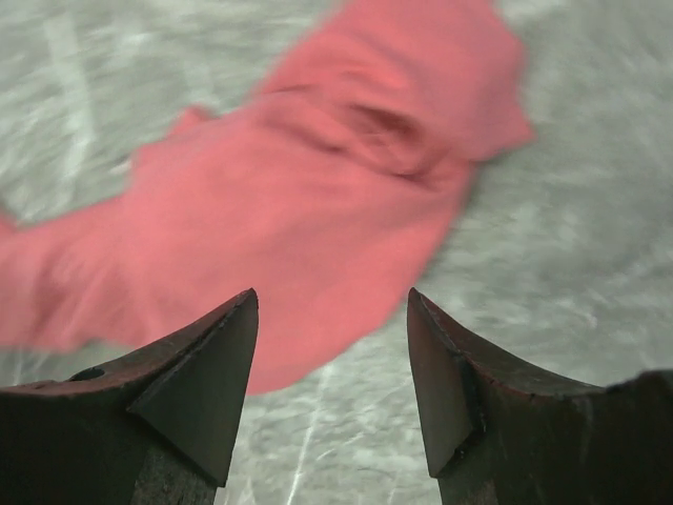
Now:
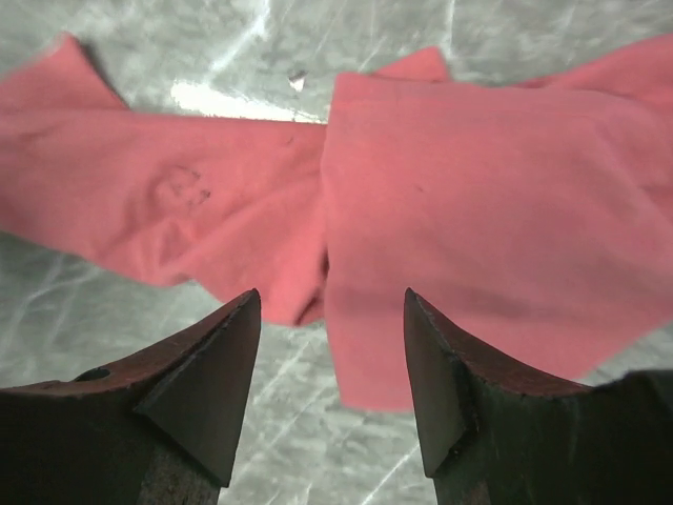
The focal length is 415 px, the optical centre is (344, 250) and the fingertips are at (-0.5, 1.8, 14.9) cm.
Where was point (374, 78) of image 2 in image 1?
[161, 141]
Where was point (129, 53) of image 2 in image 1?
[19, 185]
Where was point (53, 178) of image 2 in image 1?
out of view
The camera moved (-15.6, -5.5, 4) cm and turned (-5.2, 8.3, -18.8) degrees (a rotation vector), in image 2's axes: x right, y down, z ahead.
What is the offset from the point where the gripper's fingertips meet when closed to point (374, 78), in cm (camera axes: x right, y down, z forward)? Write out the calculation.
In image 1: (161, 141)
Lens distortion: small
Corrected for the turn = (161, 141) rotated by (5.2, -8.3, 18.8) degrees = (135, 20)
Shift in x = 135 - 374 = -239 px
Pixels from centre = 135 - 344 = -209 px
Depth = (focal length * move right - pixels from centre * move ahead) / shift = (415 * (-15.6) - (-209) * 4) / (-239) = (-6474 - (-836)) / (-239) = -5638 / (-239) = 23.6 cm
Right of the camera = (x - centre x) * depth / focal length = (374 - 344) * 23.6 / 415 = 1.7 cm
Down from the camera = (y - centre y) * depth / focal length = (78 - 250) * 23.6 / 415 = -9.8 cm
From the fingertips = (right, down, depth) - fingertips = (1.7, -9.8, 23.6) - (-0.5, 1.8, 14.9) = (2.2, -11.6, 8.7) cm
Between the fingers? no
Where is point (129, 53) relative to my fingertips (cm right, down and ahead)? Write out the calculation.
In image 1: (19, 185)
Lens distortion: small
Corrected for the turn = (19, 185) rotated by (5.2, -8.3, 18.8) degrees = (-50, 4)
Shift in x = -50 - 129 = -179 px
Pixels from centre = -50 - 344 = -394 px
Depth = (focal length * move right - pixels from centre * move ahead) / shift = (415 * (-15.6) - (-394) * 4) / (-179) = (-6474 - (-1576)) / (-179) = -4898 / (-179) = 27.4 cm
Right of the camera ≈ -14.4 cm
Down from the camera ≈ -13.1 cm
From the fingertips = (right, down, depth) - fingertips = (-14.4, -13.1, 27.4) - (-0.5, 1.8, 14.9) = (-13.9, -14.9, 12.5) cm
Between the fingers? no
